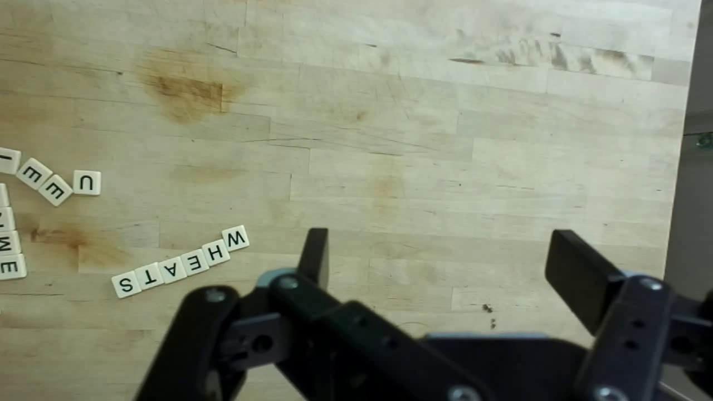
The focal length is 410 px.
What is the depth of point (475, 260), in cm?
38.7
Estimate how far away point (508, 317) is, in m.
0.397
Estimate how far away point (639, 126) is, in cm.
40.4
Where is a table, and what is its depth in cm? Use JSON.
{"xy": [423, 184], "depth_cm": 37.3}
